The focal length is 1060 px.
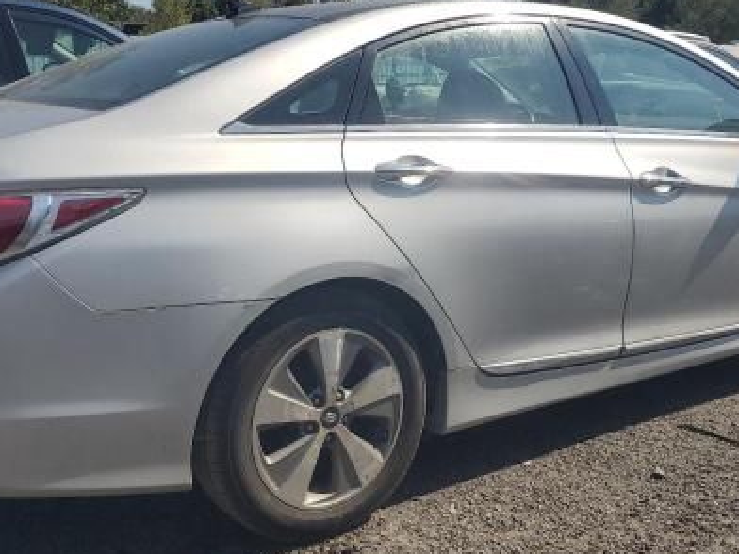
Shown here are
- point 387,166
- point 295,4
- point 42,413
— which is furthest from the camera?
point 295,4

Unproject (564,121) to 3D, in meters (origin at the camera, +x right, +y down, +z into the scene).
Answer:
(0.70, -0.56, 3.80)

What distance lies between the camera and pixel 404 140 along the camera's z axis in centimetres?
330

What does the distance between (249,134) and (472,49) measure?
1.02 metres

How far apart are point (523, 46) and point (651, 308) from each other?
1075mm

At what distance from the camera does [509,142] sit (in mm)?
3549

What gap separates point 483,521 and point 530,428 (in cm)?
90

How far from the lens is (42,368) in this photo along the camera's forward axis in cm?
266

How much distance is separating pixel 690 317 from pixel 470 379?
1153 mm

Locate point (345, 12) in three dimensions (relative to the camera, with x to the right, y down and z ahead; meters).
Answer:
(-0.08, -0.90, 3.58)

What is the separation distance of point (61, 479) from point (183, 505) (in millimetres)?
715

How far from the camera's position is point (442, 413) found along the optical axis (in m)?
3.41

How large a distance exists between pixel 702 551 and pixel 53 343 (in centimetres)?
194

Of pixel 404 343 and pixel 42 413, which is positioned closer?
pixel 42 413

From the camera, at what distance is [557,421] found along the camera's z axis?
4.26 meters

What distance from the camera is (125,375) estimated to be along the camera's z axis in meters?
2.76

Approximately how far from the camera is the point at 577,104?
12.6 feet

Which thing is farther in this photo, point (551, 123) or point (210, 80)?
point (551, 123)

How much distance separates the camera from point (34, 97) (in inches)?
138

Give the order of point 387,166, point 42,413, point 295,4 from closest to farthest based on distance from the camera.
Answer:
point 42,413
point 387,166
point 295,4

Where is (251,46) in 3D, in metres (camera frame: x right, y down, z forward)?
(-0.37, -0.73, 3.34)

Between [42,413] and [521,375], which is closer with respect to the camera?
[42,413]

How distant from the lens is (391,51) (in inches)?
135
